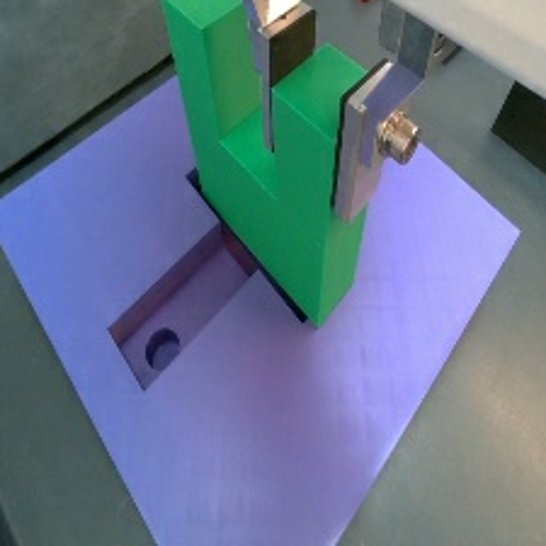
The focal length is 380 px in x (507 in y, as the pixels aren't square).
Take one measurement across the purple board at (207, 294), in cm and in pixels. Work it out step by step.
True size ≈ 24.1 cm
Opposite edges: (26, 186), (411, 417)
Apparent size = sqrt((411 - 26)^2 + (417 - 186)^2) = 449 px
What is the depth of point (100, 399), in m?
0.181
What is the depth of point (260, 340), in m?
0.197
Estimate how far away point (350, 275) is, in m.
0.203
